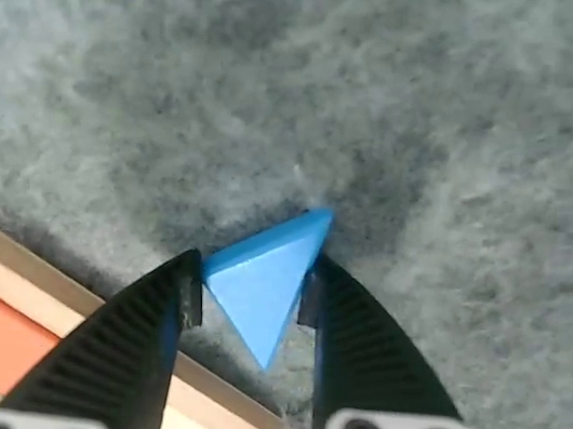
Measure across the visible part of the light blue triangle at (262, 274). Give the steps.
Physical size ≈ 2.2 cm
Edge pixels: (215, 253), (299, 290)
Size in the image = sqrt((299 - 215)^2 + (290 - 253)^2) = 92 px
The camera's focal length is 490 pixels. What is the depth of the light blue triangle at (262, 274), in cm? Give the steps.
Depth = focal length * physical size / size in the image = 490 * 2.2 / 92 = 11.7 cm
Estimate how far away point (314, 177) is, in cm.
11.1
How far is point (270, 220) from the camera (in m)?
0.12
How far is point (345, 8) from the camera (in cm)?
9.4
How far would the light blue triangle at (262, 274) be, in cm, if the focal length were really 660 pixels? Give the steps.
Depth = focal length * physical size / size in the image = 660 * 2.2 / 92 = 15.8 cm
